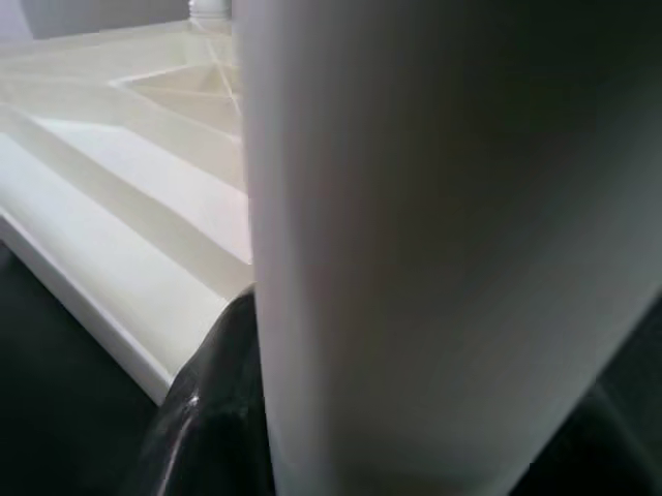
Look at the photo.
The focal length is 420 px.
Can you tell how far point x=559, y=274 is from the camera?
A. 32 mm B. 56 mm C. 18 mm D. 98 mm
B
Checking: how far is point x=540, y=205 from my camera right now?
A. 50 mm B. 25 mm
A
What's the spatial distance between point x=303, y=84 and point x=234, y=363?
A. 99 mm B. 40 mm C. 63 mm D. 155 mm
B
how far point x=187, y=370 from point x=559, y=274
A. 17 mm B. 31 mm C. 55 mm D. 98 mm
C
Depth reading at point x=234, y=363?
A. 61 mm B. 30 mm
A
